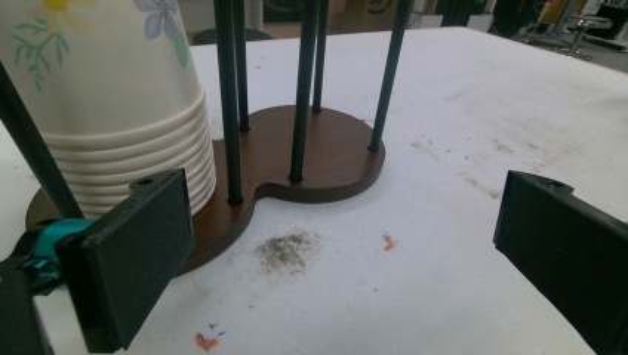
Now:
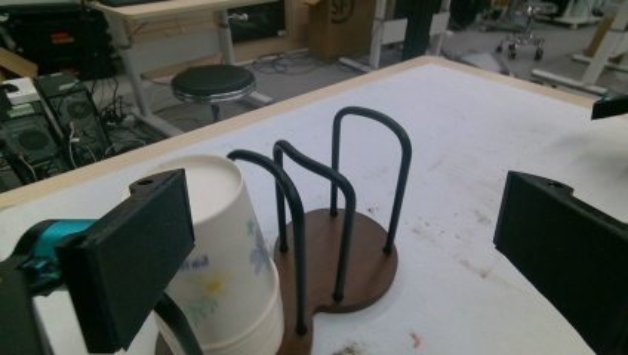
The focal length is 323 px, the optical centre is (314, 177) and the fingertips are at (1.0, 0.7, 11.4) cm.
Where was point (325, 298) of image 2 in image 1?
[278, 177]
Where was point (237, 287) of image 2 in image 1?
[103, 26]
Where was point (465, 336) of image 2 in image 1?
[458, 249]
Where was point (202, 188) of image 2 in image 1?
out of view
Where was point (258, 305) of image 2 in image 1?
[155, 103]
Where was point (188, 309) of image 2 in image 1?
[17, 45]
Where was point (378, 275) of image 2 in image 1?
[355, 167]
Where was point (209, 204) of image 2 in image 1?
out of view
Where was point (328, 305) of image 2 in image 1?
[280, 184]
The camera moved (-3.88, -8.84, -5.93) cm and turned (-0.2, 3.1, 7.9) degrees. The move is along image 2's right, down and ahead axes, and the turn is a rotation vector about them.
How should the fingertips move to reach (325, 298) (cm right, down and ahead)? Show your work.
Same point in image 1: (278, 177)
Lens distortion: small
Corrected for the turn = (278, 177) rotated by (0.2, -3.1, -7.9) degrees = (261, 182)
Shift in y = 182 - 298 = -116 px
Pixels from centre = 182 - 177 = 5 px
Depth = (focal length * move down - pixels from centre * move ahead) / shift = (323 * (-8.84) - 5 * (-5.93)) / (-116) = (-2855.32 - (-29.65)) / (-116) = -2825.67 / (-116) = 24.4 cm
Right of the camera = (x - centre x) * depth / focal length = (325 - 314) * 24.4 / 323 = 0.8 cm
Down from the camera = (y - centre y) * depth / focal length = (298 - 177) * 24.4 / 323 = 9.1 cm
From the fingertips = (right, down, depth) - fingertips = (0.8, 9.1, 24.4) - (1.0, 0.7, 11.4) = (-0.2, 8.4, 13.0) cm
Would closing now pinch that exact spot? no
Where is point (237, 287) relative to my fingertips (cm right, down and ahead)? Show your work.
Same point in image 1: (103, 26)
Lens distortion: small
Corrected for the turn = (103, 26) rotated by (0.2, -3.1, -7.9) degrees = (57, 52)
Shift in y = 52 - 287 = -235 px
Pixels from centre = 52 - 177 = -125 px
Depth = (focal length * move down - pixels from centre * move ahead) / shift = (323 * (-8.84) - (-125) * (-5.93)) / (-235) = (-2855.32 - 741.25) / (-235) = -3596.57 / (-235) = 15.3 cm
Right of the camera = (x - centre x) * depth / focal length = (237 - 314) * 15.3 / 323 = -3.6 cm
Down from the camera = (y - centre y) * depth / focal length = (287 - 177) * 15.3 / 323 = 5.2 cm
From the fingertips = (right, down, depth) - fingertips = (-3.6, 5.2, 15.3) - (1.0, 0.7, 11.4) = (-4.6, 4.5, 3.9) cm
Would closing now pinch that exact spot? no
